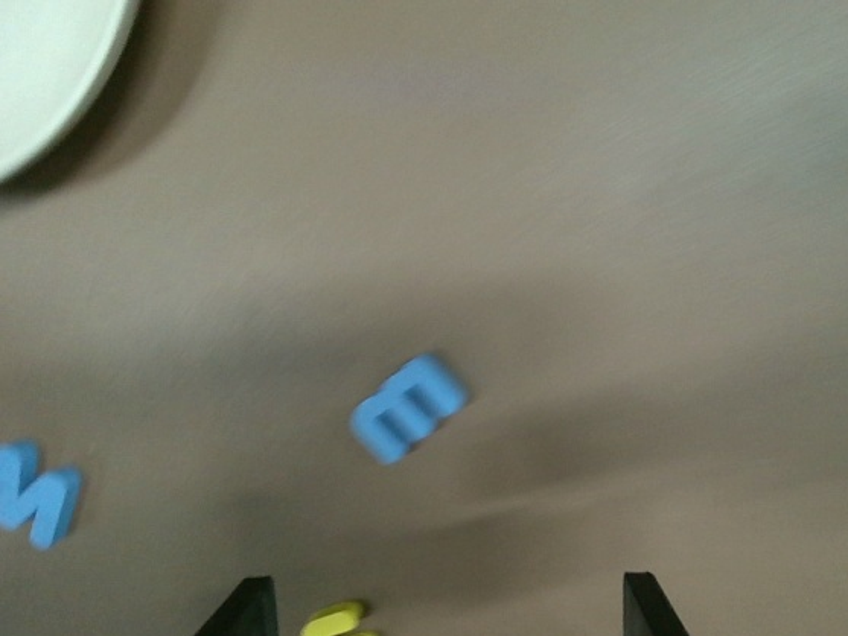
In the wrist camera image, what side-to-side and up-down translation aligns the tool tip with the blue b-shaped letter at (424, 394)?
Answer:
Shift 1.2 cm left and 4.4 cm up.
How far to go forward till I'm level with the blue b-shaped letter at (424, 394)?
Answer:
I'd say 5.2 cm.
